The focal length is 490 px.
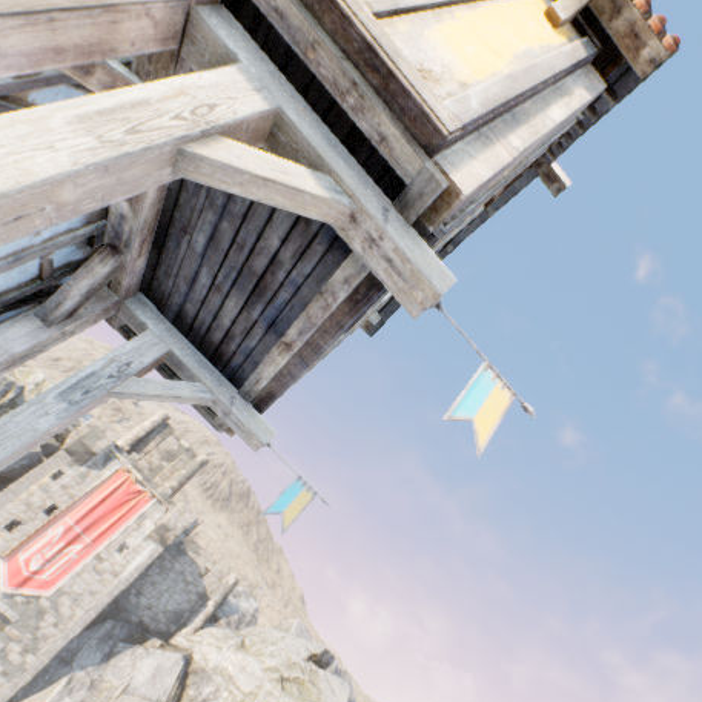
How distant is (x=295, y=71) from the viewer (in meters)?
2.69

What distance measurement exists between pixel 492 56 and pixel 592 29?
6.24 feet

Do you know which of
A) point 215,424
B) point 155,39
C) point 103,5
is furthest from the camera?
point 215,424

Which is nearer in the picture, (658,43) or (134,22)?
(134,22)

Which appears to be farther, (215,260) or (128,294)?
(128,294)

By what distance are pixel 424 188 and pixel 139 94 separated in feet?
4.17

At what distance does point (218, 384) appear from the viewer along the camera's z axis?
475 centimetres

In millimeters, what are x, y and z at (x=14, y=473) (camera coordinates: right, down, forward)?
(-20490, 7778, 31972)

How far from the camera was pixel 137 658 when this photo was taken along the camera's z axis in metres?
31.5

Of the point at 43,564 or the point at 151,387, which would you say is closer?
the point at 151,387

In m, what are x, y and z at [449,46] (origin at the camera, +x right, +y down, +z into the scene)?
(0.56, -1.66, 2.87)

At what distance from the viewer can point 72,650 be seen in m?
30.5

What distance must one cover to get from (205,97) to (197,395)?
2.86 metres

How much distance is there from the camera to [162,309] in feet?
15.8

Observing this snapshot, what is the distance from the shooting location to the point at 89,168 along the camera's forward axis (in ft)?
6.31

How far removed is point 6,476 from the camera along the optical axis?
32.1 metres

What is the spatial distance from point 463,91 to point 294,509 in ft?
12.0

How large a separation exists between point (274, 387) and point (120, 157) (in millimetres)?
2724

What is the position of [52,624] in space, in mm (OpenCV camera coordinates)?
(-17133, 15978, 28922)

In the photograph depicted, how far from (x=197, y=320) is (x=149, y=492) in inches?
1313

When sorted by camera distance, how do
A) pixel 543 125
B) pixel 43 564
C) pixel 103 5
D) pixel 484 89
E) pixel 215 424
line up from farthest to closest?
pixel 43 564 → pixel 215 424 → pixel 543 125 → pixel 484 89 → pixel 103 5

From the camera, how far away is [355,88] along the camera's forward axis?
2.49 meters

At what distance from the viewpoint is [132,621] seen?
1323 inches
